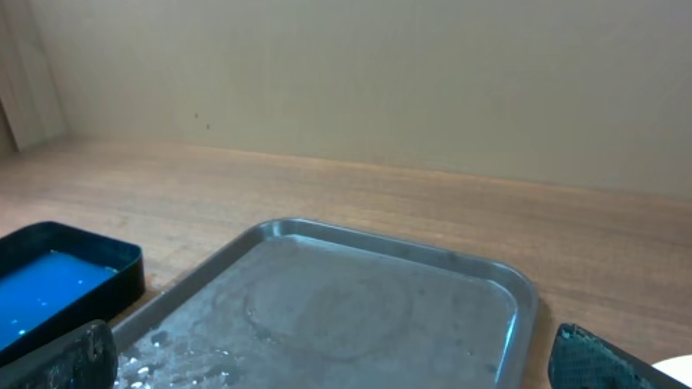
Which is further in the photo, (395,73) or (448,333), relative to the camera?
(395,73)

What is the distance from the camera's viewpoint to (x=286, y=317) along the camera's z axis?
1.278ft

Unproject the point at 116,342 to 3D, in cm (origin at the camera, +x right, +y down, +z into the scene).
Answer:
(-18.5, 11.9, 36.1)

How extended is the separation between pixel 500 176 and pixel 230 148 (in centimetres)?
45.5

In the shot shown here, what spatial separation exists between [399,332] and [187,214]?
1.111 ft

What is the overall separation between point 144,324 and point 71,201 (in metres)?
0.36

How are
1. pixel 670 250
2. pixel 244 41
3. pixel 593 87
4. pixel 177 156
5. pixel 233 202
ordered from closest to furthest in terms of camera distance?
pixel 670 250
pixel 593 87
pixel 233 202
pixel 244 41
pixel 177 156

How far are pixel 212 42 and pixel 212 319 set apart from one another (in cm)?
48.7

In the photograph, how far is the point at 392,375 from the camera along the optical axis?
1.072ft

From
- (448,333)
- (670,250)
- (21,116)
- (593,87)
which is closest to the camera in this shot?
(448,333)

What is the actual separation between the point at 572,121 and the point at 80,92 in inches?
35.49

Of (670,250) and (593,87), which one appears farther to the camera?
(593,87)

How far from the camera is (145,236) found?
21.02 inches

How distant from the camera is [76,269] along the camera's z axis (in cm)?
46.8

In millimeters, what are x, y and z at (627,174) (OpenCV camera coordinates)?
(337, -24, 548)

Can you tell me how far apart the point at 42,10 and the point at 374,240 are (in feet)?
2.73

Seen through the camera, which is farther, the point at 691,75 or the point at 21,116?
the point at 21,116

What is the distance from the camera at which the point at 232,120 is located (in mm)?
768

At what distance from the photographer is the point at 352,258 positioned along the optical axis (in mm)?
461

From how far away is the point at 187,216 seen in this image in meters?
0.58

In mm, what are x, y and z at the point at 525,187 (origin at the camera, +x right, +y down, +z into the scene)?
(230, -9, 587)

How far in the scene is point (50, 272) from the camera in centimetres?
46.9

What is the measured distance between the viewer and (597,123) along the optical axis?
535 millimetres
